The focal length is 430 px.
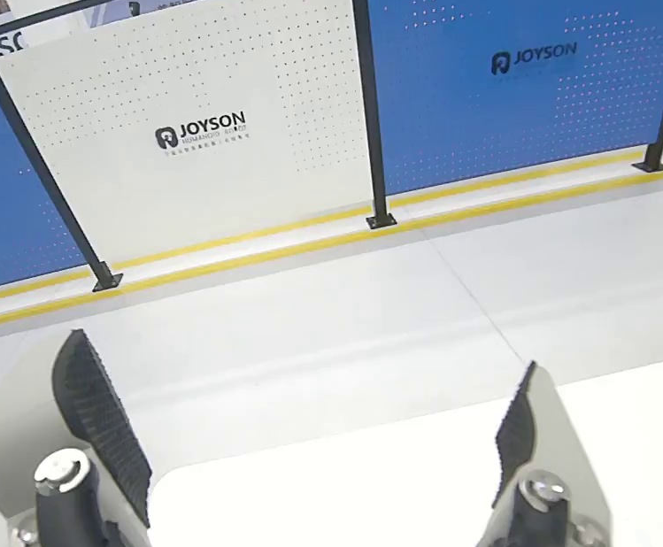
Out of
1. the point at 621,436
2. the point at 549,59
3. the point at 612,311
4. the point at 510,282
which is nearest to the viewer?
the point at 621,436

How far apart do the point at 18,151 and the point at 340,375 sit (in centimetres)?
168.8

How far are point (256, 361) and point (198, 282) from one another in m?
0.677

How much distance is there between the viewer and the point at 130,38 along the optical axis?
1.736m

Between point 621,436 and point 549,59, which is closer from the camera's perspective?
point 621,436

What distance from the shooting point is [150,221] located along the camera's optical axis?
2098mm

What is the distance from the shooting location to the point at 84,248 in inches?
82.00

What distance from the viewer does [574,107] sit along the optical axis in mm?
2117

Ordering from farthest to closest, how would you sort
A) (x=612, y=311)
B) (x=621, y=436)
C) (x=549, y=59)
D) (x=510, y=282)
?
(x=549, y=59) → (x=510, y=282) → (x=612, y=311) → (x=621, y=436)

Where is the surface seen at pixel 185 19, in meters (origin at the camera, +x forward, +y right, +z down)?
(1.739, -0.555, -0.962)

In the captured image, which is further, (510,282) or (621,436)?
(510,282)

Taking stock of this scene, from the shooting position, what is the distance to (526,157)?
7.229 feet

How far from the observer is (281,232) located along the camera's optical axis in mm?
2218

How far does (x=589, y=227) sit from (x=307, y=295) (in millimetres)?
1245

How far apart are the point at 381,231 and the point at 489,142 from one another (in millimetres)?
669

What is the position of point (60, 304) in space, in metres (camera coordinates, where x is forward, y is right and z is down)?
(2.062, -1.353, 0.148)

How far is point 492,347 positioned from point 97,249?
74.36 inches

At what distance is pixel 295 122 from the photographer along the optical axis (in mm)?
1982

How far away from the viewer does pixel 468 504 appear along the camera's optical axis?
0.349m

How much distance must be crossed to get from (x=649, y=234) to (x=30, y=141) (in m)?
2.612

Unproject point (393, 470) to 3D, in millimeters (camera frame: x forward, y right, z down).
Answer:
(391, 61, 192)

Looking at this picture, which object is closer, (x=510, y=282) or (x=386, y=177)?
(x=510, y=282)

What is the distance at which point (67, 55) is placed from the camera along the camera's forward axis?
1.721 meters
